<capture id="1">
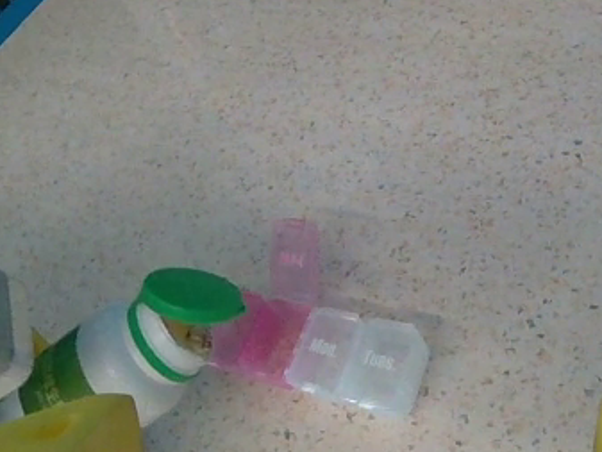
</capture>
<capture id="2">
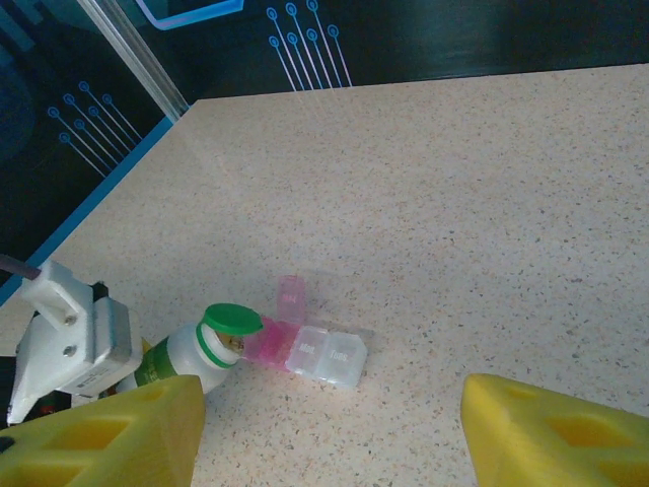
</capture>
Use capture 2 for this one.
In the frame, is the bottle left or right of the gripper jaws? left
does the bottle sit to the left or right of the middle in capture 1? left
